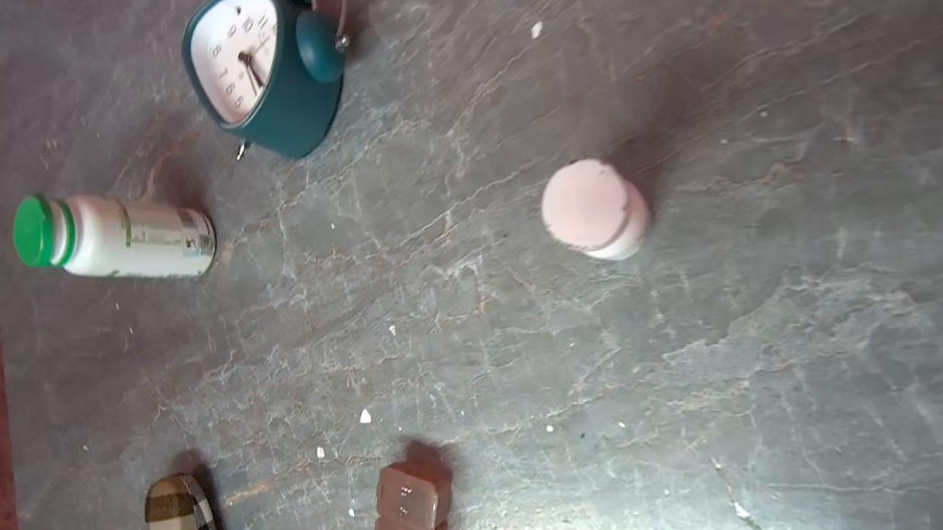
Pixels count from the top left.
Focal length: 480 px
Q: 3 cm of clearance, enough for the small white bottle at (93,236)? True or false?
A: false
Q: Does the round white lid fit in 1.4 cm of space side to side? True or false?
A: false
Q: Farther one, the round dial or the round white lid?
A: the round dial
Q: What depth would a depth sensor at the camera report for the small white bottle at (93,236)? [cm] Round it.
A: 30 cm
